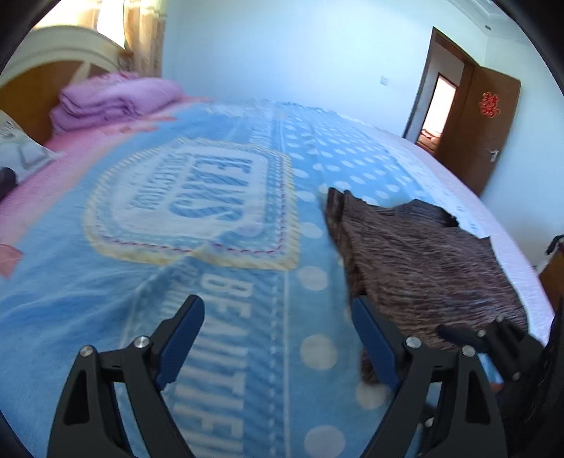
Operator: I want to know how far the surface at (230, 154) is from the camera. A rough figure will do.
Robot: Roughly 367 millimetres.
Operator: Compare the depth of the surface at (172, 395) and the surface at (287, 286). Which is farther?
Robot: That's the surface at (287, 286).
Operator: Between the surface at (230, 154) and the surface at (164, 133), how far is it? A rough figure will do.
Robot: Estimated: 219 millimetres.
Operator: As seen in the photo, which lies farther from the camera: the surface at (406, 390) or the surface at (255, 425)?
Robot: I think the surface at (255, 425).
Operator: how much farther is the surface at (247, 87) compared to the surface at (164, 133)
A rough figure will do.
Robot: The surface at (247, 87) sits 1215 millimetres further back.
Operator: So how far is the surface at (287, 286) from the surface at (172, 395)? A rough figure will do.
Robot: roughly 132 millimetres
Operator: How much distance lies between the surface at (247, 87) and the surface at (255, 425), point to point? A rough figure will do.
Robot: Around 2194 millimetres, point to point.
